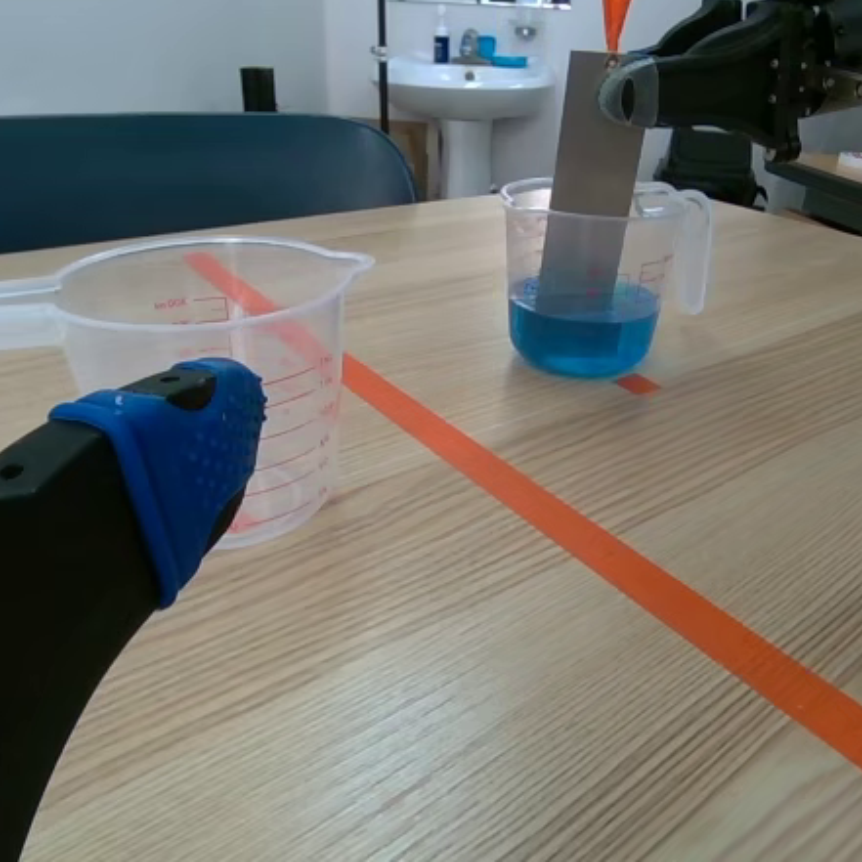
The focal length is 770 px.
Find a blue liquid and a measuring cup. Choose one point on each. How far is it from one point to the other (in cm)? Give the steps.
Blue liquid: at (595, 339), depth ≈ 38.2 cm
Measuring cup: at (585, 284), depth ≈ 36.6 cm
Offset across the image ≈ 2.6 cm
Depth offset = 38.2 - 36.6 = 1.6 cm
Distance = √(offset across the image² + depth offset²) = √(2.6² + 1.6²) = 3.1 cm
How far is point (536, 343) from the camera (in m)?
0.392
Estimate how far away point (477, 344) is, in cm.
43.4
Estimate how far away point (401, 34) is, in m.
2.477
